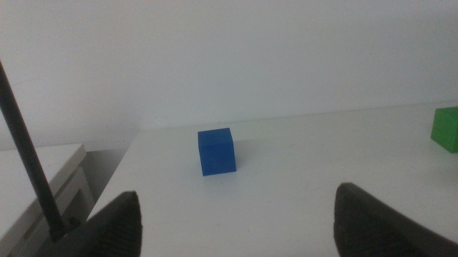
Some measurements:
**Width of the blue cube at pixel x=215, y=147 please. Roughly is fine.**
5 cm

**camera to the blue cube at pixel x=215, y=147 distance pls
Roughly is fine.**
47 cm

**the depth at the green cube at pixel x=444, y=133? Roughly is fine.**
49 cm

